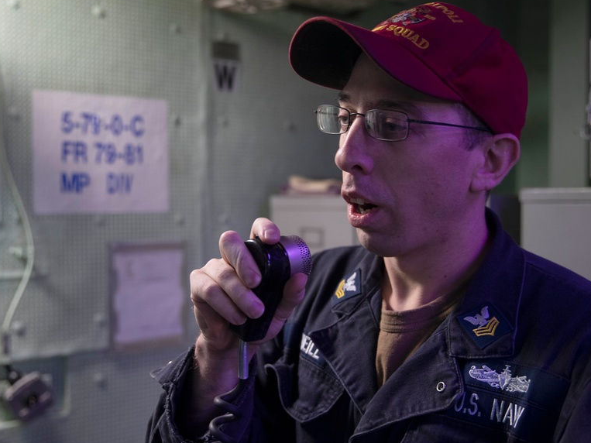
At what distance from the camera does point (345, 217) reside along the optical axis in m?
3.07

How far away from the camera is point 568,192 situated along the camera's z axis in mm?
2415

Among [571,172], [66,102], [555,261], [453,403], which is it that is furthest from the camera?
[571,172]

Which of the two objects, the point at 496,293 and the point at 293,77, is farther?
the point at 293,77

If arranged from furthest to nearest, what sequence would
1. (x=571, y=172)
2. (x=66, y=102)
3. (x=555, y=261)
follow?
(x=571, y=172) > (x=66, y=102) > (x=555, y=261)

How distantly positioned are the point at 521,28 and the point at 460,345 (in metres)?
3.95

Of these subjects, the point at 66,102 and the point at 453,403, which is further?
the point at 66,102

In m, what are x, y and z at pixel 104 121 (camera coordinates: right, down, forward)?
(-0.94, -0.49, 3.09)

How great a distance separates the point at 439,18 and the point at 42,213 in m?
2.15

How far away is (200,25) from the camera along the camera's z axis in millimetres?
3359

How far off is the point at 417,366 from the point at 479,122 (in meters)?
0.56

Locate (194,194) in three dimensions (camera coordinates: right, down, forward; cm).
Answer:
(-54, -14, 338)

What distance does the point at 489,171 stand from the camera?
4.87ft

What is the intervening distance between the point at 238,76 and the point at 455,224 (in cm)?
233

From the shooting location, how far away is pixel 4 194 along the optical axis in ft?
9.22

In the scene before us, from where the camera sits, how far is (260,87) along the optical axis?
3603 mm

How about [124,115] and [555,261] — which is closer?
[555,261]

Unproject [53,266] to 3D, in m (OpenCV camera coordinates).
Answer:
(-1.13, 0.21, 2.94)

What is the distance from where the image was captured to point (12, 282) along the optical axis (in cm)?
283

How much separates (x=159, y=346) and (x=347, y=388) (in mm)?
2027

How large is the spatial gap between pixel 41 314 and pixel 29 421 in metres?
0.49

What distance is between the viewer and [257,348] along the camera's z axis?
146 cm

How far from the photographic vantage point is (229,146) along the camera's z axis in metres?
3.49
